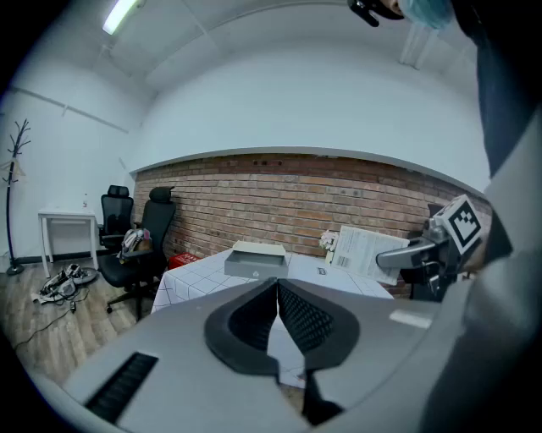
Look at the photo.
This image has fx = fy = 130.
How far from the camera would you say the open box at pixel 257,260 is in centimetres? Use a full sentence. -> Relative to the camera, the open box at pixel 257,260 sits at a depth of 57.1 cm.
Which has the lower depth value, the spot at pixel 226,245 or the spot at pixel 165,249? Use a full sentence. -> For the spot at pixel 226,245 versus the spot at pixel 165,249, closer to the camera is the spot at pixel 226,245.
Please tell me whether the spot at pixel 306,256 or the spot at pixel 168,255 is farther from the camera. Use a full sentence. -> Measured from the camera, the farther of the spot at pixel 306,256 and the spot at pixel 168,255 is the spot at pixel 168,255.
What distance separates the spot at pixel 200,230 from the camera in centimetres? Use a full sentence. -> The spot at pixel 200,230 has a depth from the camera of 105.0 cm.
